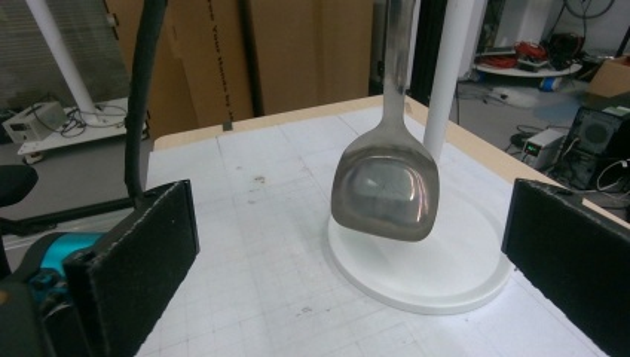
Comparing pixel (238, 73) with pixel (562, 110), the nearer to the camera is pixel (238, 73).
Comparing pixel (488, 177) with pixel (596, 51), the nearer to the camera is pixel (488, 177).
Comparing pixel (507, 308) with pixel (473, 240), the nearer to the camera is pixel (507, 308).
